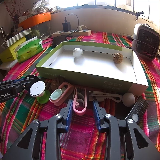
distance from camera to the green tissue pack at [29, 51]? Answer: Around 255 millimetres.
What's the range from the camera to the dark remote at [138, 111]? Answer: Close to 83 millimetres.
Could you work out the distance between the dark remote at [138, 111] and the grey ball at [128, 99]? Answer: About 27 millimetres apart.
